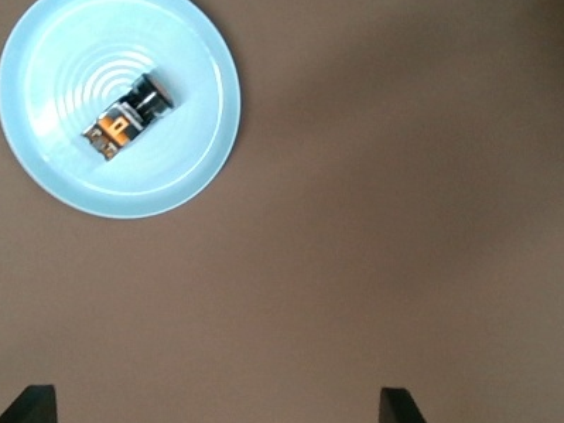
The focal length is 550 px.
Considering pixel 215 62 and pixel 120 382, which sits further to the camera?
pixel 120 382

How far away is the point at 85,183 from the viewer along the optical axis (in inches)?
17.35

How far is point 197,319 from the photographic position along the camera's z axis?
0.495m

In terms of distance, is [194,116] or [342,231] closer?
[194,116]

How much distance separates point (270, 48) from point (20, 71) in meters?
0.193

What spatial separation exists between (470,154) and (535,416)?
0.289 metres

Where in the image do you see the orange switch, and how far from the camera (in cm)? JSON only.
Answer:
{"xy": [130, 119], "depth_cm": 40.0}

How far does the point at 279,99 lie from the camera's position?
17.52 inches

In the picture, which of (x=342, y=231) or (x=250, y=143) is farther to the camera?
(x=342, y=231)

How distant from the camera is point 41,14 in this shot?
39.3 cm

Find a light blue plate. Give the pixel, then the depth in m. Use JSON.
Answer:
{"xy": [45, 50], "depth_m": 0.407}

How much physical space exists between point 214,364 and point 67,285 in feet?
0.501

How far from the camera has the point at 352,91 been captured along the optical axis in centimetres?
44.9

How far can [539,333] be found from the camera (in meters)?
0.538

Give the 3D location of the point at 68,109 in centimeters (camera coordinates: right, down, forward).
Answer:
(-16.8, -8.0, 42.3)

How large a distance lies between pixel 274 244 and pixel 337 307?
8.6cm

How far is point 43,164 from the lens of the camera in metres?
0.428

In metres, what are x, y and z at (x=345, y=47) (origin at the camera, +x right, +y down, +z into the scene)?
(0.050, -0.131, 0.438)

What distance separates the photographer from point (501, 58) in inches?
17.89
